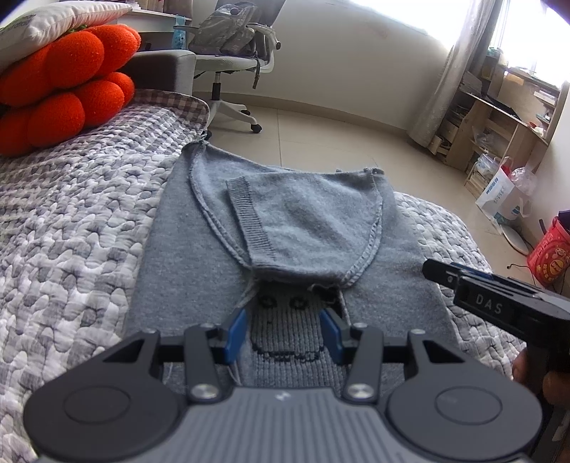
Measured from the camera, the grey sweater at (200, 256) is 202 mm away.
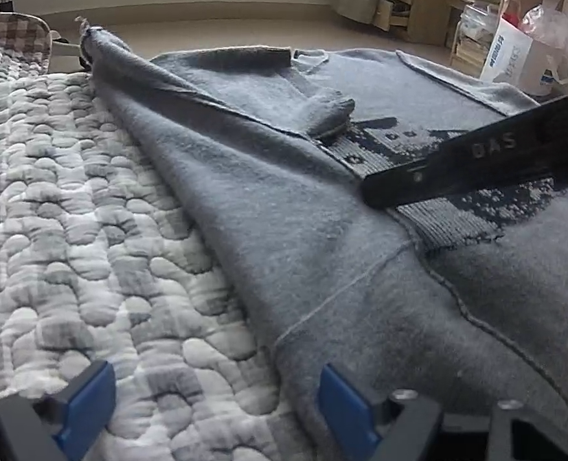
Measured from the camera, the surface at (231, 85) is 369 mm away.
